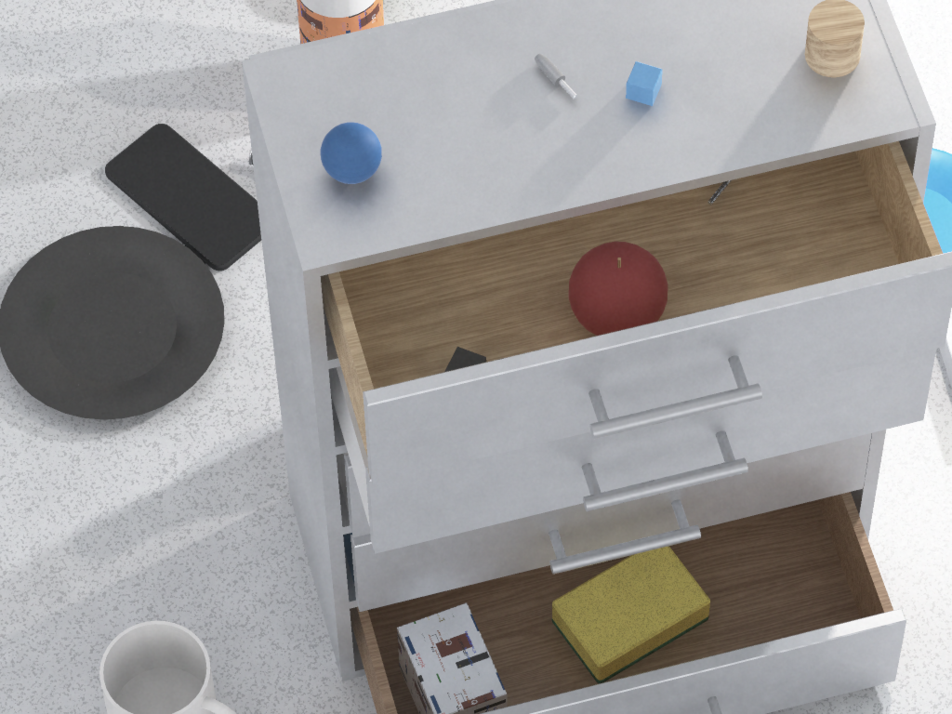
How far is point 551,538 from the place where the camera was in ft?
9.910

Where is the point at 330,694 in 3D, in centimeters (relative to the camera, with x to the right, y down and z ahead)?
(-12.1, 28.0, 317.2)

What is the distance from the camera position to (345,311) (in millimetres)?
2649

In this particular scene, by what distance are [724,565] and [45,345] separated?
0.629 metres

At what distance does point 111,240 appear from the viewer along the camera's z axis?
338.9 centimetres

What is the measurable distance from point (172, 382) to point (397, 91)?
2.231ft

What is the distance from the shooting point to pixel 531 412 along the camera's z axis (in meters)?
2.654

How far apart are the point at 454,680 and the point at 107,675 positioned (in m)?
0.286

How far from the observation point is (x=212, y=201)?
3.414m

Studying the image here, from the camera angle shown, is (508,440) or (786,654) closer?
(508,440)

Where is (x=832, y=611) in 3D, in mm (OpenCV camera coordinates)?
(298, 213, 3189)

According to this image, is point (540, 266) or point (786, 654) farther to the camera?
point (786, 654)

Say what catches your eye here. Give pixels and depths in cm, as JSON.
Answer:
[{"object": "plate", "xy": [111, 323], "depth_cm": 335.4}, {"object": "cube", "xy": [643, 84], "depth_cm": 267.8}]

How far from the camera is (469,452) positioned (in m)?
2.679

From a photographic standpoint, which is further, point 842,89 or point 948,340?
point 948,340

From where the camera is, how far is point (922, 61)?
137.50 inches

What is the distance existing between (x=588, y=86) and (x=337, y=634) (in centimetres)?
61.3

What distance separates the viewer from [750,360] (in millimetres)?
2674
